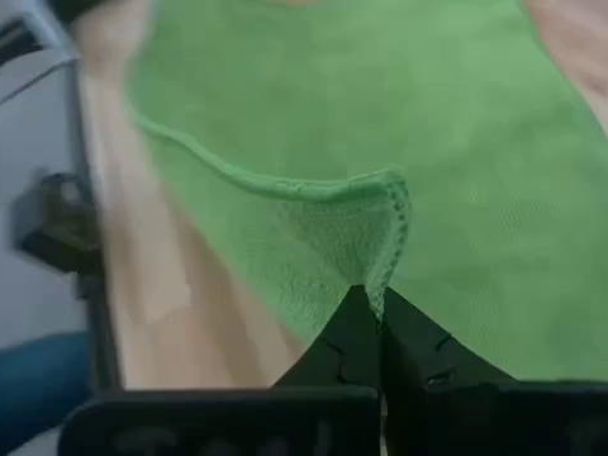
Operator: From the camera's point of view, which is nearer: point (573,110) or point (379,63)? Format: JSON
Robot: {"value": "point (573,110)"}
Operator: camera to point (397,332) distance pls
In meters, please. Format: JSON
Robot: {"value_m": 0.076}
Operator: Point (547,329) or point (19,72): which one is nearer the camera? Format: JSON
Robot: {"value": "point (547,329)"}
Operator: Is the camera closer to point (184,428) than to point (428,134)? Format: JSON
Robot: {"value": true}
